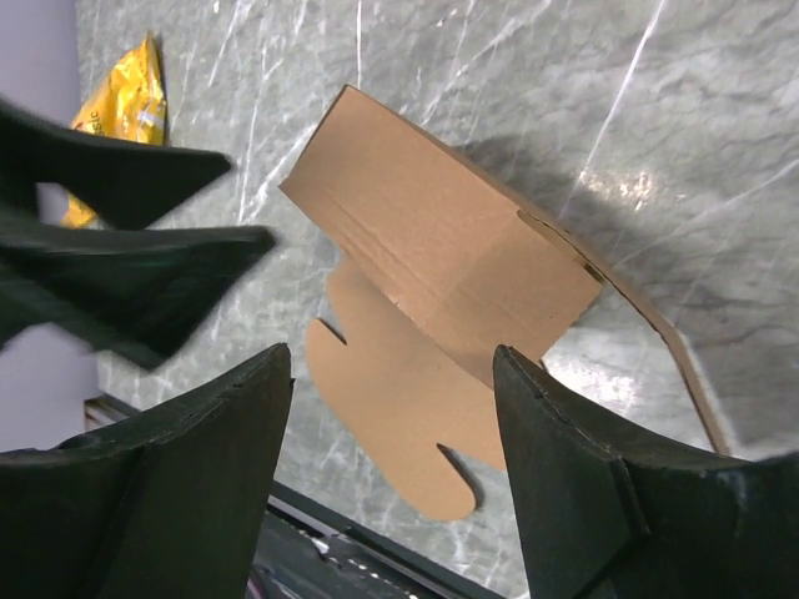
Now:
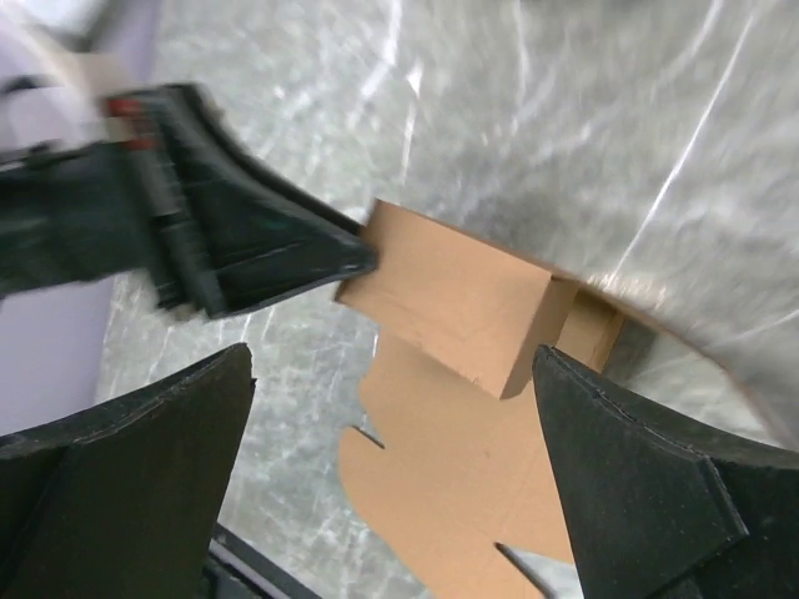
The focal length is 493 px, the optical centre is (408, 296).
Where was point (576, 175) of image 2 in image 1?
[542, 50]
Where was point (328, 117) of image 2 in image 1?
[272, 28]
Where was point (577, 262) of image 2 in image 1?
[551, 148]
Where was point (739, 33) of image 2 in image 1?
out of view
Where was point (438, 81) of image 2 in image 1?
out of view
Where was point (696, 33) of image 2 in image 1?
out of view
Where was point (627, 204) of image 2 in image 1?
[600, 74]
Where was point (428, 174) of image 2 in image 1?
[385, 74]
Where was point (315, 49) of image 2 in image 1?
out of view
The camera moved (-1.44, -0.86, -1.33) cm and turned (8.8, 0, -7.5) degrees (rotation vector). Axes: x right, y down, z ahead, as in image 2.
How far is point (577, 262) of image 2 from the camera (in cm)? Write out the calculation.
In image 1: (551, 148)
Lens distortion: small
Without the rotation = (551, 148) rotated by (-8.8, 0, 7.5) degrees = (559, 246)
Disparity in x = 559 - 577 = -18 px
Pixels from centre = 559 - 408 = 151 px
Depth = (focal length × move right - pixels from centre × move ahead) / disparity = (493 × (-1.44) - 151 × (-1.33)) / (-18) = (-709.92 - (-200.83)) / (-18) = -509.09 / (-18) = 28.3 cm
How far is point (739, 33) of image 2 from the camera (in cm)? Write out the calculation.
In image 1: out of view, so can't triangulate
Depth ≈ 25.2 cm
